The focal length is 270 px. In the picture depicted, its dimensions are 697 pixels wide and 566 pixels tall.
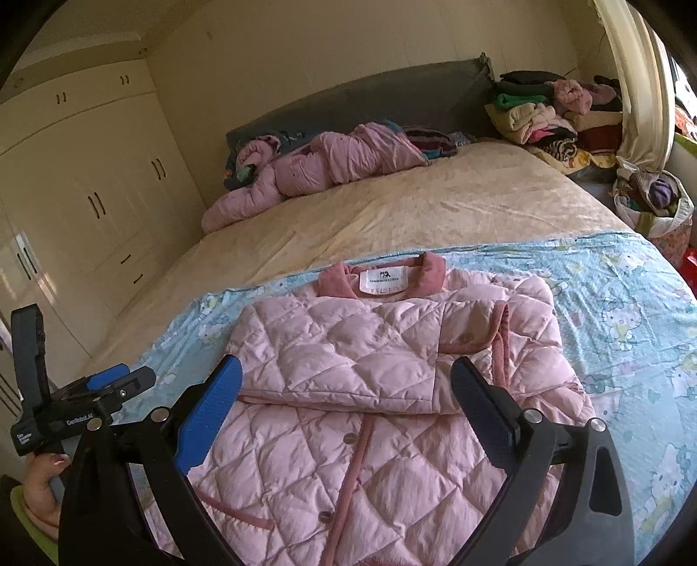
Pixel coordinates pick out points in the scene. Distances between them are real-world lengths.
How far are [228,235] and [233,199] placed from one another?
0.26 meters

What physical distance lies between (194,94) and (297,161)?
5.763 ft

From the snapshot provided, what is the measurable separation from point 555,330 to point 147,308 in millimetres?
1276

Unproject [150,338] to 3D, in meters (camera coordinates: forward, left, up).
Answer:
(0.677, 0.630, -0.167)

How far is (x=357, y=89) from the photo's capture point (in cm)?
153.4

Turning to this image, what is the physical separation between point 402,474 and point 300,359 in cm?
18.7

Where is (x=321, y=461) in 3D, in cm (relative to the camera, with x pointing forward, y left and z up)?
(24.5, 2.8, -19.1)

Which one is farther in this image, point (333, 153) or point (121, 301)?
point (121, 301)

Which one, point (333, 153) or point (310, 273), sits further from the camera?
point (333, 153)

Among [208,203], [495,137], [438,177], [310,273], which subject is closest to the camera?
[310,273]

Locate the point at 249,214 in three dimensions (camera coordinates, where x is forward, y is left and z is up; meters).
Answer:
(1.415, 0.550, 0.409)

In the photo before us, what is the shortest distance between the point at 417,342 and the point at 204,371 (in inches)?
16.70

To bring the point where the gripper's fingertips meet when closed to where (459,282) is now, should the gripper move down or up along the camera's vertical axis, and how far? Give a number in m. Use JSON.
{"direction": "up", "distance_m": 0.042}

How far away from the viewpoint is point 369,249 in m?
0.66

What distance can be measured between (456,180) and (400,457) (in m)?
0.95

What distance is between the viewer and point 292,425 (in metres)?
0.29

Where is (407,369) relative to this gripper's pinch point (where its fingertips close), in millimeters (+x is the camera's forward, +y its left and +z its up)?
(152, -66, -55)

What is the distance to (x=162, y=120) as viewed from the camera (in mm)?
1875

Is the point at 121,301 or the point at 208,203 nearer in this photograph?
the point at 121,301

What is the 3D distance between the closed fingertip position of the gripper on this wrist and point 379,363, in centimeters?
17.7

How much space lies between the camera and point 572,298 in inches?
12.72

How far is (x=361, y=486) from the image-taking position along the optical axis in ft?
0.69

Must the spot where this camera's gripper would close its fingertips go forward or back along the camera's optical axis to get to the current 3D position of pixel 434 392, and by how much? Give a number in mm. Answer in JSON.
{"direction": "forward", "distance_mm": 123}

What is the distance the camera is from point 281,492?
0.22 m

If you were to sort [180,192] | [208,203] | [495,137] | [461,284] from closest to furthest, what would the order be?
[461,284] → [495,137] → [180,192] → [208,203]

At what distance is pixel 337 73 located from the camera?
156.6 cm

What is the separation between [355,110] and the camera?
1599mm
